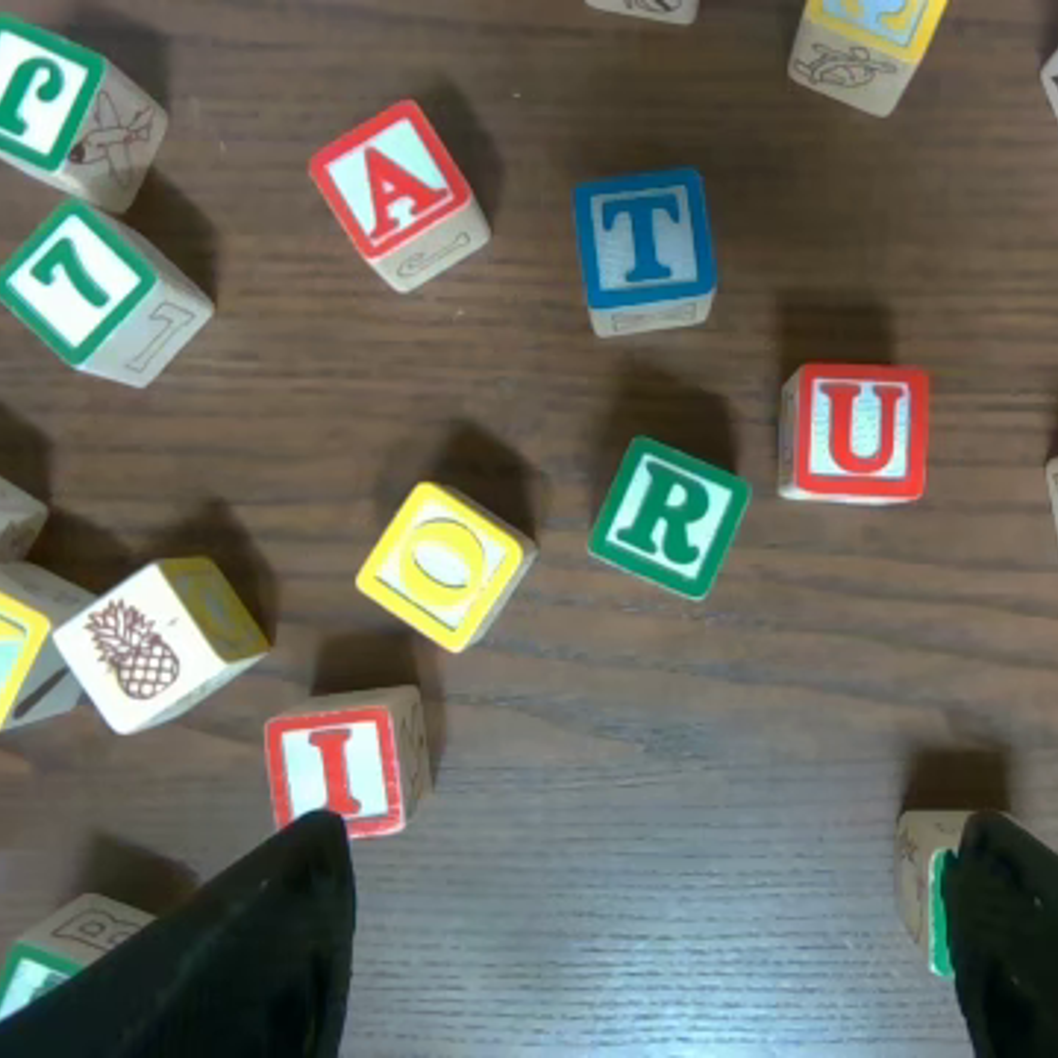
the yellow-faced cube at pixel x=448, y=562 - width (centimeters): 3.2
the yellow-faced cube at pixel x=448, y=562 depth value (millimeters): 219
